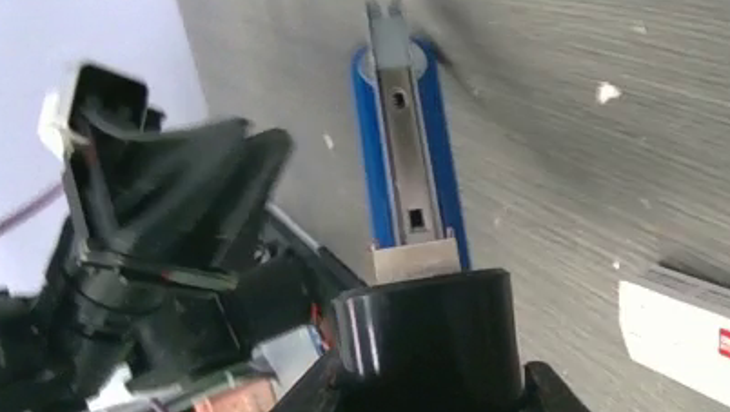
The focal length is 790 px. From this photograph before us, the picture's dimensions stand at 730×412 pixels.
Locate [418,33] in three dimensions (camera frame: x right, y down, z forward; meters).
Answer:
(0.025, -0.075, 0.351)

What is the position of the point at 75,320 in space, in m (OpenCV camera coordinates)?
(-0.147, 0.060, 0.418)

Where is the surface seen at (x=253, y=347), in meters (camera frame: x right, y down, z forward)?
(-0.083, 0.108, 0.605)

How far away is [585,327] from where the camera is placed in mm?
303

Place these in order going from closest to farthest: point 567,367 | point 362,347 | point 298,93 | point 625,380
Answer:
point 362,347, point 625,380, point 567,367, point 298,93

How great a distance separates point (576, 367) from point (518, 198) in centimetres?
7.5

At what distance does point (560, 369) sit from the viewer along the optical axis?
0.332 metres

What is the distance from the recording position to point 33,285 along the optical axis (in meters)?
0.870

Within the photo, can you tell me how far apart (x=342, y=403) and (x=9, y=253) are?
810mm

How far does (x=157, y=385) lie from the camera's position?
56.9 cm

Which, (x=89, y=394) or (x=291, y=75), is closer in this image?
(x=89, y=394)

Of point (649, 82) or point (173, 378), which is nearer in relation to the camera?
point (649, 82)

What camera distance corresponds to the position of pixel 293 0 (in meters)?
0.481

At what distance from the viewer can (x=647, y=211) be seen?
0.809ft

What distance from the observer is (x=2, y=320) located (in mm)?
401

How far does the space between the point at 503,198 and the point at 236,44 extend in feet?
1.155

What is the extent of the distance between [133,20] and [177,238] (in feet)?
1.711

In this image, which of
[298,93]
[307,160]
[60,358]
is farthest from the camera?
[307,160]

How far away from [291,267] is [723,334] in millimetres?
446

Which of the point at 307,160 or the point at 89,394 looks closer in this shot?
the point at 89,394

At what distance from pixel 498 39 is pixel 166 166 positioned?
16.3 centimetres

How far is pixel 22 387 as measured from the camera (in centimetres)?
40.9

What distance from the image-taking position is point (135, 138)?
0.386 meters
